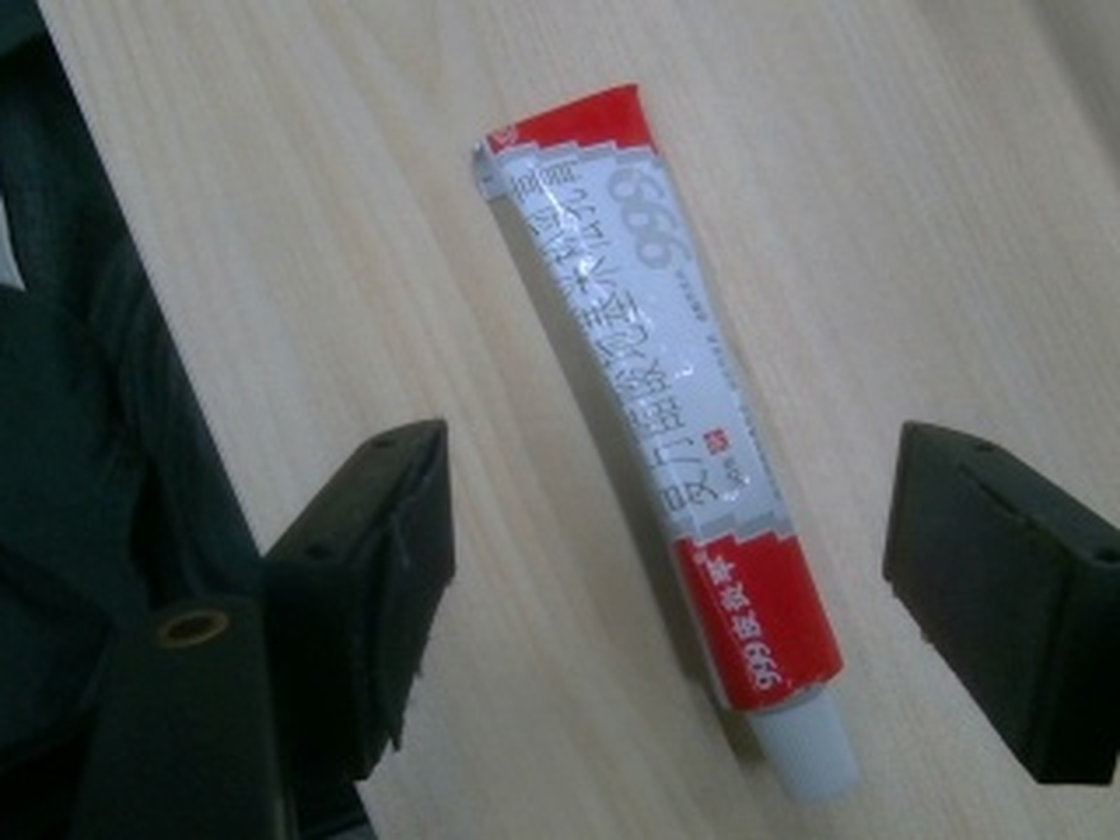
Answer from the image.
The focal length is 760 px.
The white cap at pixel [806, 750] — how wide is it in reality? 1.3cm
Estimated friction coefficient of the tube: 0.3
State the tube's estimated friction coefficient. The tube's estimated friction coefficient is 0.3.
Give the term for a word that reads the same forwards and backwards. A palindrome
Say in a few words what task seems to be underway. Gripper reaching for a tube
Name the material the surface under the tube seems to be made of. Wood or wood-look laminate
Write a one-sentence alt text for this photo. A red and white squeeze tube lies on a light wood-grain surface between two dark gripper jaws.
How far does the white cap at pixel [806, 750] lie from the point of view of this shot? 12.3cm
